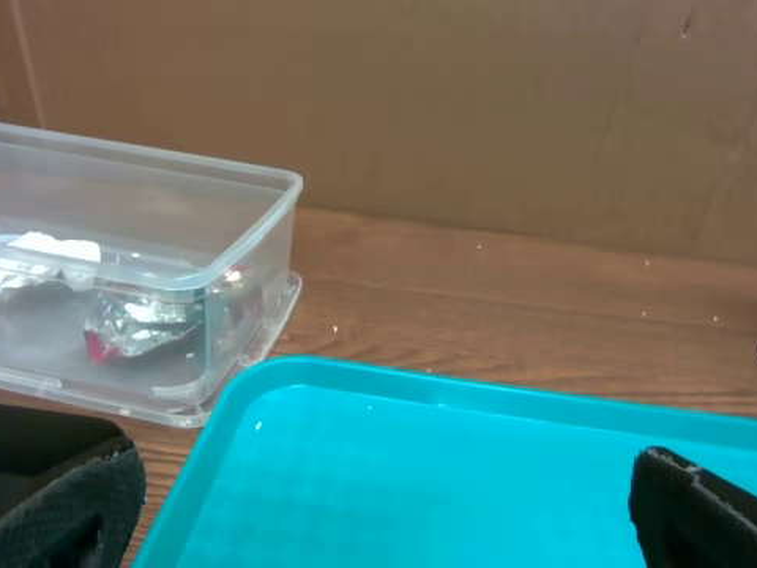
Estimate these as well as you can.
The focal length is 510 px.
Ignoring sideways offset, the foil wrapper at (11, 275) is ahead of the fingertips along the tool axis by 17 cm.
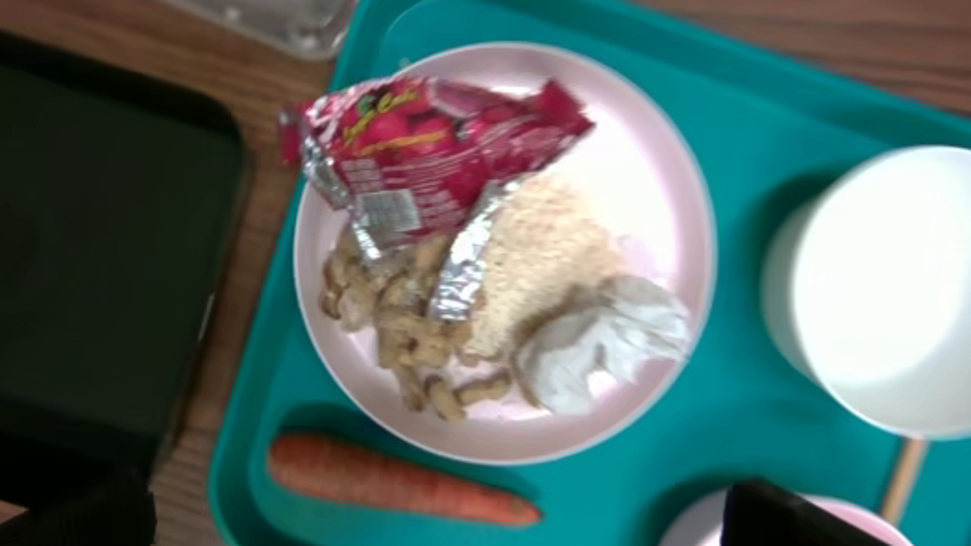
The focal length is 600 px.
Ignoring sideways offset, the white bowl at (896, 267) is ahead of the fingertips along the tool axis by 19 cm.
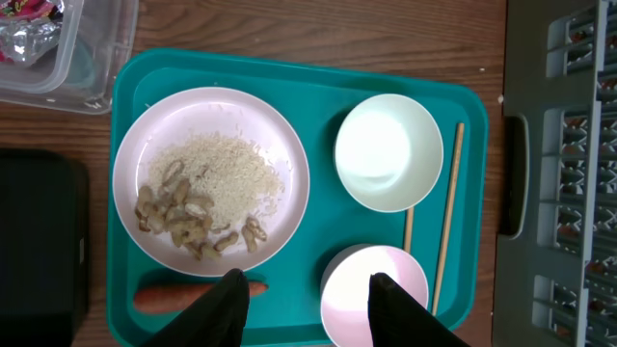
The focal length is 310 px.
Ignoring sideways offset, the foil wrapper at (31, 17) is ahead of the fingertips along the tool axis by 23 cm.
